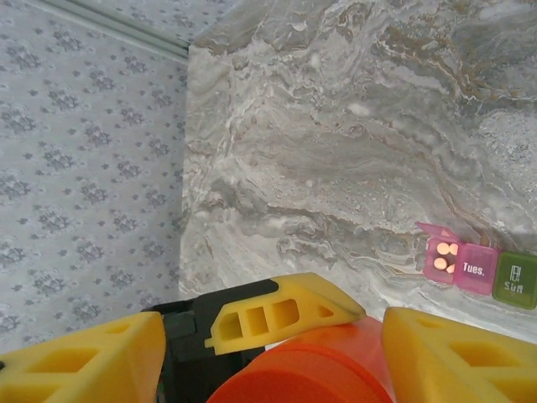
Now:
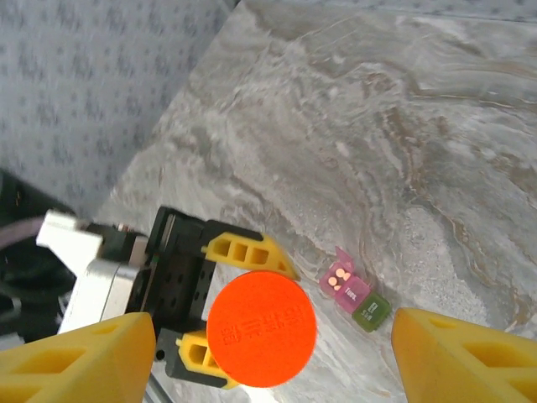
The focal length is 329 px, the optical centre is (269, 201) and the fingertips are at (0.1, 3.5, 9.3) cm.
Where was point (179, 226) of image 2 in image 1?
[169, 328]
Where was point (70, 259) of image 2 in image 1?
out of view
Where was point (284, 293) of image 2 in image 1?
out of view
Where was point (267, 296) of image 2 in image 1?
out of view
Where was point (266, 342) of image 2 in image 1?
out of view
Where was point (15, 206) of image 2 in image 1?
out of view
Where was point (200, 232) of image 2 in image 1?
[193, 324]
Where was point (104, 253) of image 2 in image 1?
out of view
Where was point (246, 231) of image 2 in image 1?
[255, 285]
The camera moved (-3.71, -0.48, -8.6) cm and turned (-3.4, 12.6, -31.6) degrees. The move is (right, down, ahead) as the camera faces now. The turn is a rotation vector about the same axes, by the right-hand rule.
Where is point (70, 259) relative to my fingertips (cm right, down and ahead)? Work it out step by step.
Same point in image 1: out of view, so can't triangulate
Estimated depth: about 15.6 cm
Right of the camera = (x - centre x) * depth / focal length = (70 - 269) * 15.6 / 329 = -9.4 cm
Down from the camera = (y - centre y) * depth / focal length = (259 - 201) * 15.6 / 329 = 2.8 cm
From the fingertips = (right, down, depth) - fingertips = (-9.4, 2.8, 15.6) - (0.1, 3.5, 9.3) = (-9.5, -0.7, 6.3) cm
Would the fingertips close on that exact spot? no
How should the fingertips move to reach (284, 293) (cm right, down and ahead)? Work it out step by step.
Same point in image 1: out of view, so can't triangulate
Estimated depth: about 14.8 cm
Right of the camera = (x - centre x) * depth / focal length = (284 - 269) * 14.8 / 329 = 0.7 cm
Down from the camera = (y - centre y) * depth / focal length = (293 - 201) * 14.8 / 329 = 4.1 cm
From the fingertips = (right, down, depth) - fingertips = (0.7, 4.1, 14.8) - (0.1, 3.5, 9.3) = (0.6, 0.6, 5.5) cm
Would the fingertips close on that exact spot? no
